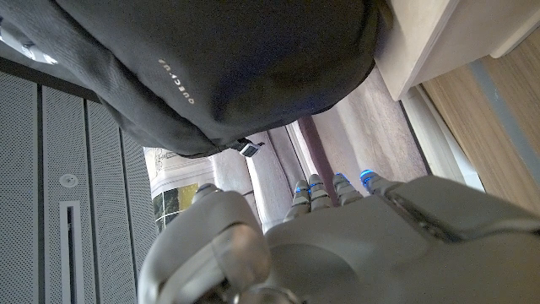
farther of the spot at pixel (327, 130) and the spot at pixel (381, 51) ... the spot at pixel (327, 130)
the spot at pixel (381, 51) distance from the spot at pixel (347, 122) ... 8 inches
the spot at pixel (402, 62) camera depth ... 7 inches
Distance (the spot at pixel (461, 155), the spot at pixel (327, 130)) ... 9 inches
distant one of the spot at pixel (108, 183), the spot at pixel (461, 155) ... the spot at pixel (108, 183)
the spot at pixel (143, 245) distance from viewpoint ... 50 inches
